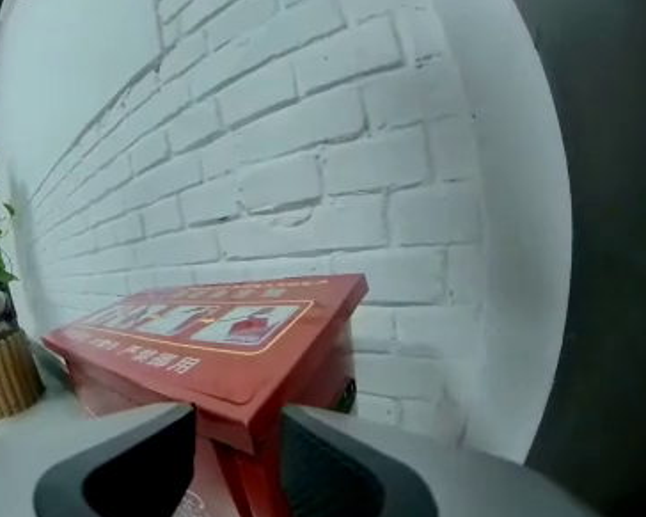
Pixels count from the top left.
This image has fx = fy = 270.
Okay, how far behind point <458, 437> does point <6, 357> sit? -> 39.4cm.
depth of point <370, 146> -> 27.0cm.
Work out how far point <274, 80> is from the camera's viewpoint. -> 28.6cm.
Given point <432, 180> and point <339, 263>, return the one closer to the camera. -> Point <432, 180>.
Distance from camera to point <469, 315>: does it exceed 14cm? (yes/no) -> Yes.
What distance is there between point <432, 180> and point <6, 357>? -> 181.4cm.
